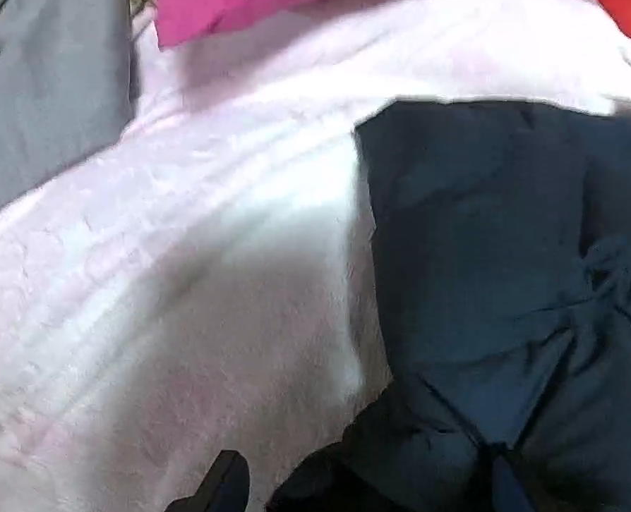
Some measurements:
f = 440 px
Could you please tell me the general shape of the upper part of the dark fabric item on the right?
Roughly rectangular
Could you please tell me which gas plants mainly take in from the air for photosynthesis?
Carbon dioxide
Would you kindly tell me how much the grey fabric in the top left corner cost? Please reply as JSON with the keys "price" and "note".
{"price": null, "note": "The price can't be told from the photo."}
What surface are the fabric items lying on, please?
They are lying on a soft, pale pink and white blanket or bed cover.
How far back from the lens is the navy padded jacket located at (613, 313) in cm?
Judging by eye, the navy padded jacket located at (613, 313) is 12.0 centimeters from the camera.
